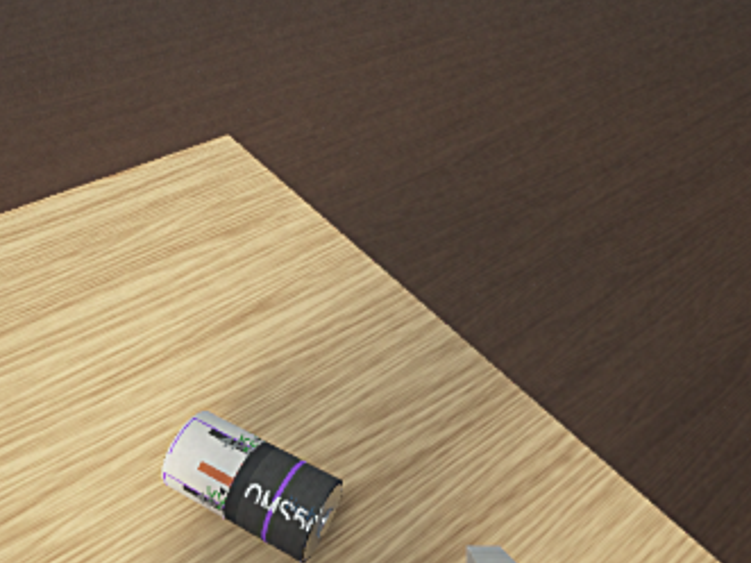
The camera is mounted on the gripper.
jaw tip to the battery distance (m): 0.047
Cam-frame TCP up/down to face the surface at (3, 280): up
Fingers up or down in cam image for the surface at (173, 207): up
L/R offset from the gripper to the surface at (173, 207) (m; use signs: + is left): +0.053
